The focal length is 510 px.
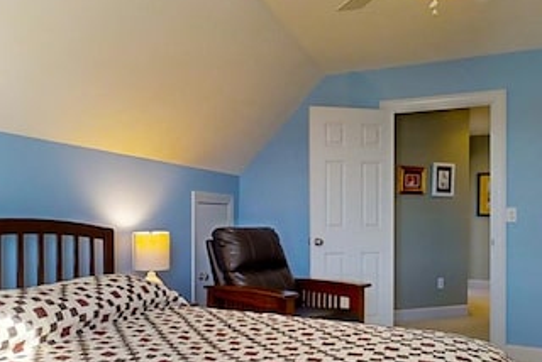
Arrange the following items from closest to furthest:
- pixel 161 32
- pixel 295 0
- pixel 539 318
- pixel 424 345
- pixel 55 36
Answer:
pixel 424 345
pixel 55 36
pixel 161 32
pixel 295 0
pixel 539 318

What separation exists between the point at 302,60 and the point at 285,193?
1182 mm

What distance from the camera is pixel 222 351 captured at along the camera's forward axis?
1.66 metres

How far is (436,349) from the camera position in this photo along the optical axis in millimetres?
1753

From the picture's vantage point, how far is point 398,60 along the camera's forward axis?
436 centimetres

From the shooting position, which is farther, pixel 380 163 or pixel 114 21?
pixel 380 163

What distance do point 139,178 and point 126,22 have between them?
3.72ft

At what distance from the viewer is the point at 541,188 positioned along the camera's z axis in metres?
4.15

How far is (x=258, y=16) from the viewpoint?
318 cm

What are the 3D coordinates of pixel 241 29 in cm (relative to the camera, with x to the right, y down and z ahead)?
(-20, -91, 316)

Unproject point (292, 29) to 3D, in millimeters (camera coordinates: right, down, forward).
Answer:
(124, -1018, 3571)

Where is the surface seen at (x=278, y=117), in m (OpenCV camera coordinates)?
(0.05, -0.54, 4.54)

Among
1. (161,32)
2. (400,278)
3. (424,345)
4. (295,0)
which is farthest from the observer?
(400,278)

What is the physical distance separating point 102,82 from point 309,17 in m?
1.47

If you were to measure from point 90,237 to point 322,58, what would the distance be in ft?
8.04

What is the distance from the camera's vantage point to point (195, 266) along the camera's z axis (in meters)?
3.87

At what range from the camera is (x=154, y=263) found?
2.97 m

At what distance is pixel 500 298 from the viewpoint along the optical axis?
4161 millimetres

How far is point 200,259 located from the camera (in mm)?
3945

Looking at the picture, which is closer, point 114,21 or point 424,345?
point 424,345

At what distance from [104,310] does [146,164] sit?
147 centimetres

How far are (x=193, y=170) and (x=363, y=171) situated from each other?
1426mm

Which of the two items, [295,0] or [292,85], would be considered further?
[292,85]
